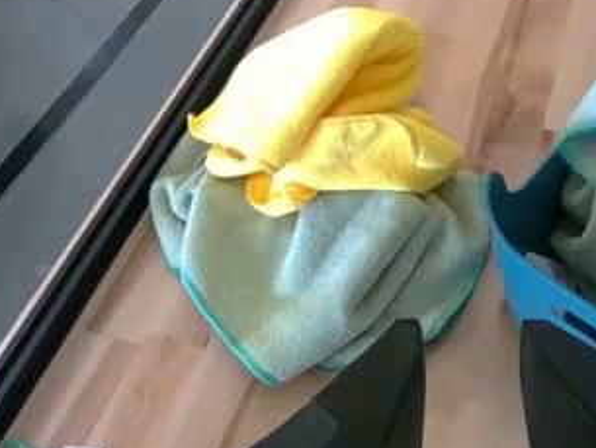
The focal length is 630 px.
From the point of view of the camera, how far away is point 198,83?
1.819ft

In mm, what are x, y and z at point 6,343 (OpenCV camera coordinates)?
(-185, 78, 449)

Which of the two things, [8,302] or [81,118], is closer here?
[8,302]

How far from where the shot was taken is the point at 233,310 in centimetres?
41.1

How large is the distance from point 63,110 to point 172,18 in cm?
46.7

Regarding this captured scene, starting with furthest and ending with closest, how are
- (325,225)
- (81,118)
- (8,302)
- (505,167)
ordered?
(81,118) → (8,302) → (505,167) → (325,225)

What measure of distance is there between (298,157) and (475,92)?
0.193 meters

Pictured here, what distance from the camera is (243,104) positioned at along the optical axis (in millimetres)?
438

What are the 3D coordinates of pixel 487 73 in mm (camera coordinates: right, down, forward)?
(159, -127, 515)

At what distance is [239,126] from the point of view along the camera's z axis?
16.62 inches

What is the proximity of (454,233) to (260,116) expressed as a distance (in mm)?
143

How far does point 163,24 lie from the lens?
218.8 cm

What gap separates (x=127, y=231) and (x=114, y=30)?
1.896 m

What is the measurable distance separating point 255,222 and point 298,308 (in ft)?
0.238

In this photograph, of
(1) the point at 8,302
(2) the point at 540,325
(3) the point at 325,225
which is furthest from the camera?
(1) the point at 8,302

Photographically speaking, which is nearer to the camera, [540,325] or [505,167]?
[540,325]

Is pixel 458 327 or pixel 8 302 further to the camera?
pixel 8 302

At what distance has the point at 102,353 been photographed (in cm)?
44.6

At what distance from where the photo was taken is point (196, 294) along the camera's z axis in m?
0.418

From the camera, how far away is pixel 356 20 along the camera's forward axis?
1.246 feet

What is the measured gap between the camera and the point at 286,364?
1.242 ft

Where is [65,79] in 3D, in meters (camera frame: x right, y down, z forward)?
(-0.702, -0.446, 2.124)

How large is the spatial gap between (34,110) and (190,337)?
1.820m
